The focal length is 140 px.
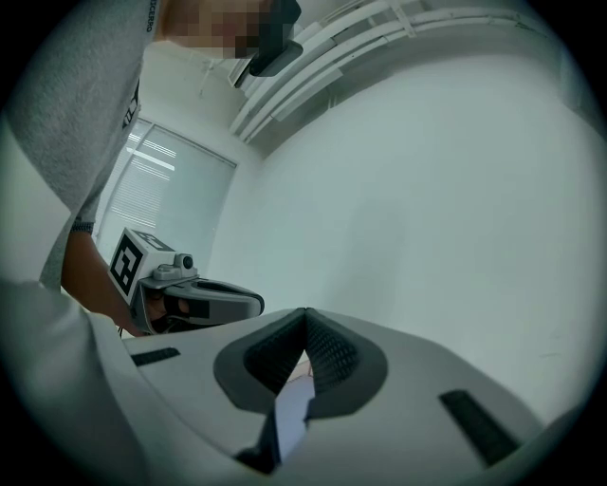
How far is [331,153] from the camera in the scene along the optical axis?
2.514 ft

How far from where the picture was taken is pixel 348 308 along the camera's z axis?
1.623ft

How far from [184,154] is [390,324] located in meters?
1.92

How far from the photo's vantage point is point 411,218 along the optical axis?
1.375 ft

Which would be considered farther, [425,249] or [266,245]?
[266,245]

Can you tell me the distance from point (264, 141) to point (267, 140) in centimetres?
7.3

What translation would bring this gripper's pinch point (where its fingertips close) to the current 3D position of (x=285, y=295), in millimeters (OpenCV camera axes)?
(-97, 247, 617)

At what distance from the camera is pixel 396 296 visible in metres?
0.40

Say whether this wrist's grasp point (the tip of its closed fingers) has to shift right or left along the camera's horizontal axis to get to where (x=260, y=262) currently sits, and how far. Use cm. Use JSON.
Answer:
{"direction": "left", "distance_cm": 30.6}

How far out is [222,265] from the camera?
4.396 ft

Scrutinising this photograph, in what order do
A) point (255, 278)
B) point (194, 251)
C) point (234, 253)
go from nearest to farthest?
point (255, 278) → point (194, 251) → point (234, 253)

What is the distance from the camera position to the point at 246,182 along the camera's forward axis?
1.48m

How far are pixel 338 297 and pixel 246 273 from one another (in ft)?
2.70

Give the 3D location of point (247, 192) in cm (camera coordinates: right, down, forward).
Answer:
(-64.4, -52.8, 149.4)

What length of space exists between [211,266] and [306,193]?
1.17 meters

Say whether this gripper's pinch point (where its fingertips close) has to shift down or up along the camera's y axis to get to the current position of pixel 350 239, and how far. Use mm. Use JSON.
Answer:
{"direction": "up", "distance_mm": 51}

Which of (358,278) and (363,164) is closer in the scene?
(358,278)

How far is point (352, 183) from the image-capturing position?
2.025ft

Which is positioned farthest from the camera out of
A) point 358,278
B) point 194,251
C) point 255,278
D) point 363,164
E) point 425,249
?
point 194,251

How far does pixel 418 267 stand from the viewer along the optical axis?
0.37 meters

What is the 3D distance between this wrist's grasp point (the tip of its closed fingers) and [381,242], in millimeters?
469

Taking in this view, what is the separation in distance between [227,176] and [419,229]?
166.1 centimetres

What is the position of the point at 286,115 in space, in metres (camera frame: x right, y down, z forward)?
(-0.173, -1.220, 1.139)

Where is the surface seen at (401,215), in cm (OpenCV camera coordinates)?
(34.3, -8.2, 44.4)

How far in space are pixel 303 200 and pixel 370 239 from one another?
0.47 metres

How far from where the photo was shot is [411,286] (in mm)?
377

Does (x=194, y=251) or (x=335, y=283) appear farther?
(x=194, y=251)
